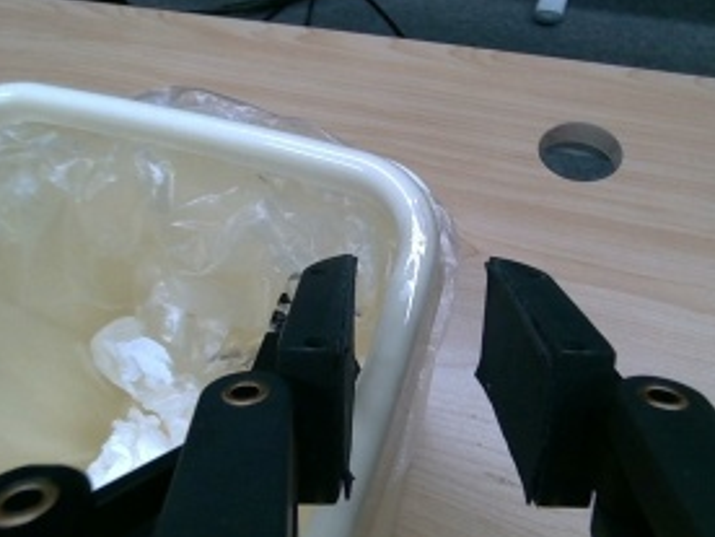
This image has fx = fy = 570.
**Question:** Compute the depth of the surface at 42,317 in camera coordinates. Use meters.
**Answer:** about 0.21 meters

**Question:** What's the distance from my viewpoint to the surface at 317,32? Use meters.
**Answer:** about 0.43 meters

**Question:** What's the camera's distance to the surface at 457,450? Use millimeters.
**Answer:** about 256 millimeters

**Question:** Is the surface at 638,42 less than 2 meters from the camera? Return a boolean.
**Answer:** true

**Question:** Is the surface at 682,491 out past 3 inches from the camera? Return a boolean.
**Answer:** false

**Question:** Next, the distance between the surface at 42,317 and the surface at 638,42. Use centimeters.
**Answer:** about 150 centimeters

